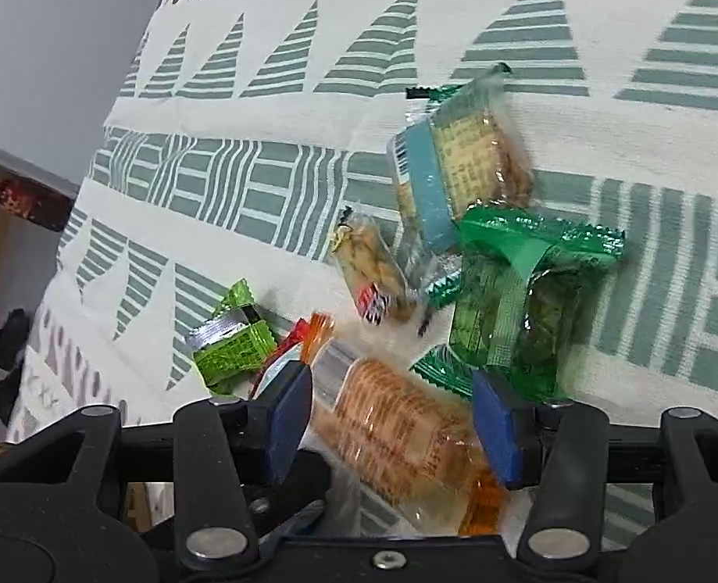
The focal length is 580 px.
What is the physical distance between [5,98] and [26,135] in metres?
0.106

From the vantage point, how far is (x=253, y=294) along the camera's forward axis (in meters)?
0.291

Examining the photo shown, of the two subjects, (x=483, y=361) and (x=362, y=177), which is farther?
(x=362, y=177)

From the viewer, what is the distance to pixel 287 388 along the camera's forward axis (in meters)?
0.119

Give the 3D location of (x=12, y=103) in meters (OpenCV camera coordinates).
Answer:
(-0.828, -0.419, 1.152)

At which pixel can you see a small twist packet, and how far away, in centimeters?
(373, 274), 21.7 centimeters

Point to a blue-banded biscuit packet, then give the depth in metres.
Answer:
(459, 165), 0.195 metres

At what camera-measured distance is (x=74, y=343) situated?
1.359ft

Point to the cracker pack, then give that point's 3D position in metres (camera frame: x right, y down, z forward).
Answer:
[395, 431], at (0.011, 0.044, 0.179)

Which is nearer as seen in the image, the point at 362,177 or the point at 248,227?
the point at 362,177

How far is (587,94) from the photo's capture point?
18.4cm

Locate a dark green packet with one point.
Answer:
[520,298]

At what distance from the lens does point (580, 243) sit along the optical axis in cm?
16.0

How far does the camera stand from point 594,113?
18.0 cm

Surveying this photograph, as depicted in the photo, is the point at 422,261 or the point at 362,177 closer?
the point at 422,261

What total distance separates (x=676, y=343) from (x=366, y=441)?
10.0cm

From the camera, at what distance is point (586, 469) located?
0.074 m

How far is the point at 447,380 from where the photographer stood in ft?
0.579

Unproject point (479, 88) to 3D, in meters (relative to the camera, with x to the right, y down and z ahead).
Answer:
(0.044, -0.073, 0.201)

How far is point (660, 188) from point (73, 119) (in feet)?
4.682

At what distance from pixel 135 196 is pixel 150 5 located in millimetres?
1178
